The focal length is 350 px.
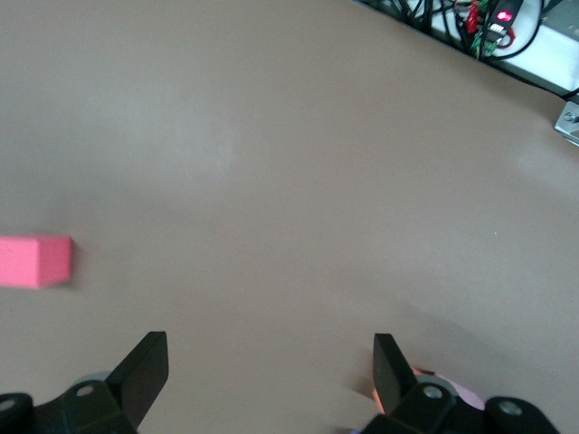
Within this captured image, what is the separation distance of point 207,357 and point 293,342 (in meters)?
0.126

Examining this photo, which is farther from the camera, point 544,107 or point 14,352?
point 14,352

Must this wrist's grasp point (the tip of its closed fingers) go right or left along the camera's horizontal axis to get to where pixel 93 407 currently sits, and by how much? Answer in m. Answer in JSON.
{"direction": "left", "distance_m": 0.045}

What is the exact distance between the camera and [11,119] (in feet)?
1.628

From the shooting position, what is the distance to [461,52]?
47.7cm

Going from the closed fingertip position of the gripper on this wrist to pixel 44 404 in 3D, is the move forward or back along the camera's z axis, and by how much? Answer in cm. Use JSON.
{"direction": "back", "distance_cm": 5.8}

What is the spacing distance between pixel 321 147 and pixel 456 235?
8.81 inches

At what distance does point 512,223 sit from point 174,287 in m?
0.483

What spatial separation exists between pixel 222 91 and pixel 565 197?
49.9cm

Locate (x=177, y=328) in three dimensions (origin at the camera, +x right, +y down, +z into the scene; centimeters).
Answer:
(-16.4, 15.4, 50.0)

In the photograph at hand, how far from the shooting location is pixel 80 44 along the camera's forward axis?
0.490 meters

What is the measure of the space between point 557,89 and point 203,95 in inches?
19.06

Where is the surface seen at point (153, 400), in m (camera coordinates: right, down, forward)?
(-0.055, 0.071, 0.137)

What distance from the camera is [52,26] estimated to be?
1.610ft

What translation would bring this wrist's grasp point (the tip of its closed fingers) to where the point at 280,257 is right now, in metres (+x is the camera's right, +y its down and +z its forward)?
(-0.007, -0.011, 0.329)

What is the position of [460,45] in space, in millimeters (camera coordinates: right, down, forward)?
(229, -240, 475)

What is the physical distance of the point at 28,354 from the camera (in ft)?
1.666

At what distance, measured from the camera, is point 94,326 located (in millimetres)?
504

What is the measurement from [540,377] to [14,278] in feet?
2.356

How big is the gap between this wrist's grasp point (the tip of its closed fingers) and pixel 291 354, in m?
0.357

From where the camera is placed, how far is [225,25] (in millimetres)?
484

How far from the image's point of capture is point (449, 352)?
1.611ft

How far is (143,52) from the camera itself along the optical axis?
0.488m
